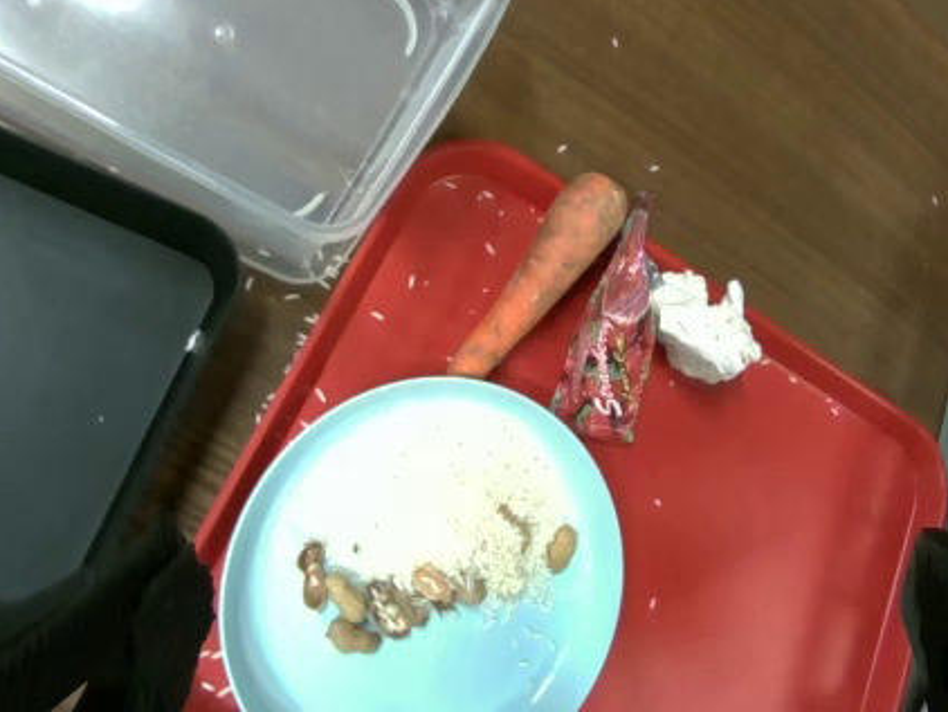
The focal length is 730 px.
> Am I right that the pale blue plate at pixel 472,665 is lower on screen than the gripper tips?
yes
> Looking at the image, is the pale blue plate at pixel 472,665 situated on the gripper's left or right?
left
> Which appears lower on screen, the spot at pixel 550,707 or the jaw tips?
the spot at pixel 550,707
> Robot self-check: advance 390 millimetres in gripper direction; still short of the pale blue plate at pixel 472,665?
no
